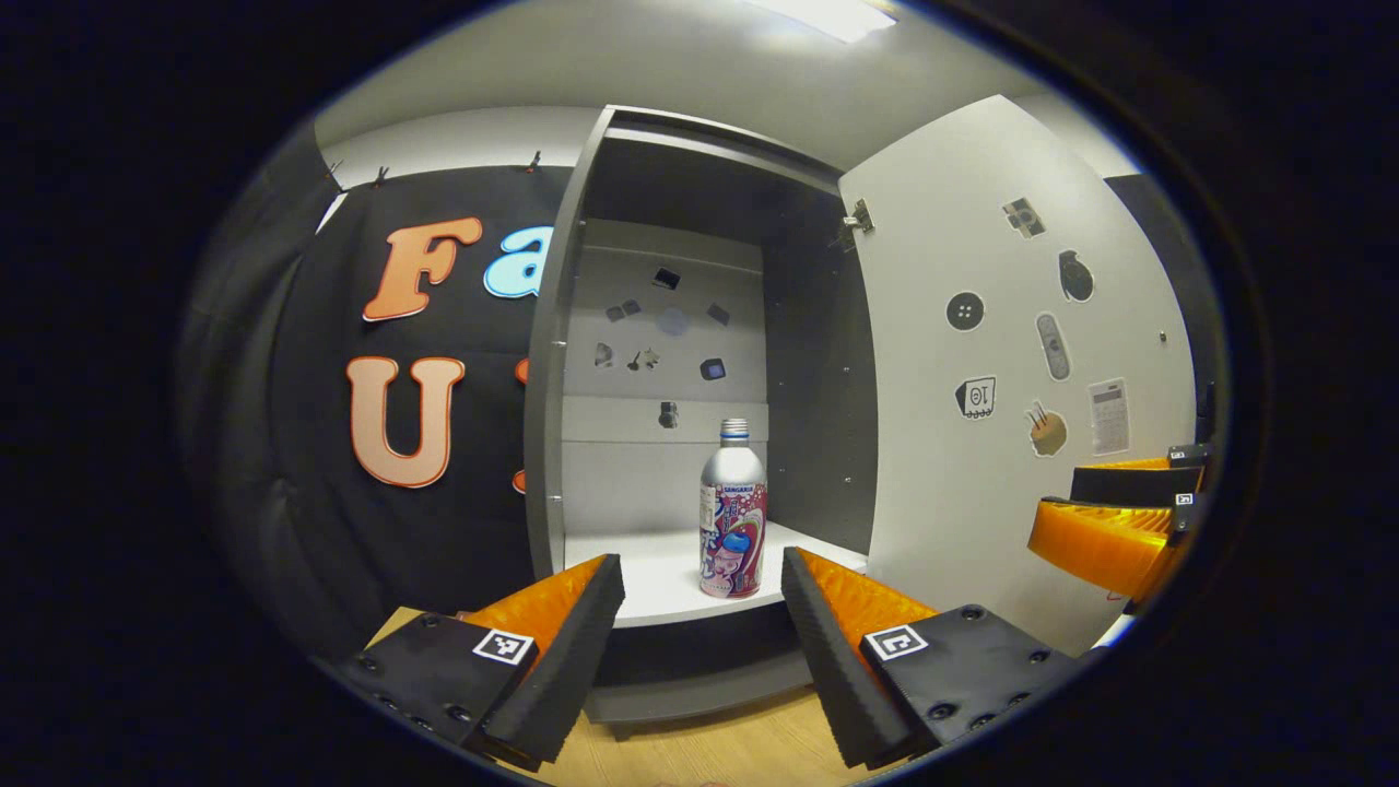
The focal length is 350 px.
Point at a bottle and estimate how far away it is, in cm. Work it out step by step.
Pixel: (736, 477)
Endpoints: (701, 507), (766, 508)
Apparent size = √((766 - 701)² + (508 - 507)²) = 65 px
Real size ≈ 5.7 cm
Distance from the camera = focal length × real size / apparent size = 350 × 5.7 / 65 = 30.7 cm
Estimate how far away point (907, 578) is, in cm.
27.1
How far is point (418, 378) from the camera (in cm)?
54.3
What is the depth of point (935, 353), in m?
0.285
